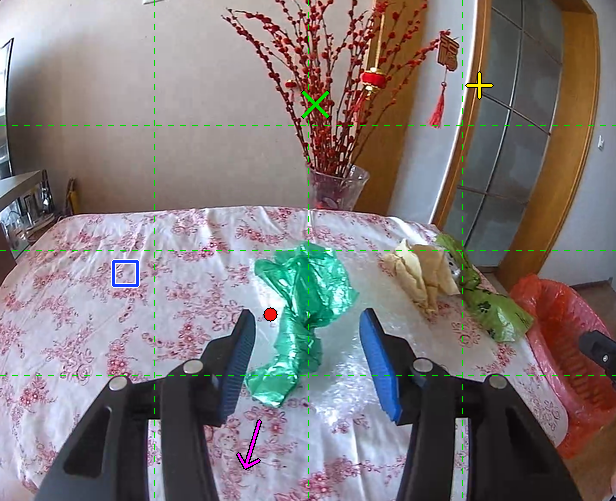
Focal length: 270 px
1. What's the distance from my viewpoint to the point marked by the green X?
39.9 centimetres.
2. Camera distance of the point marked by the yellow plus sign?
60.9 centimetres.
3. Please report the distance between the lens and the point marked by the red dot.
23.5 centimetres.
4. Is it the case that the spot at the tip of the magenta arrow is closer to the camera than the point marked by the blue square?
Yes.
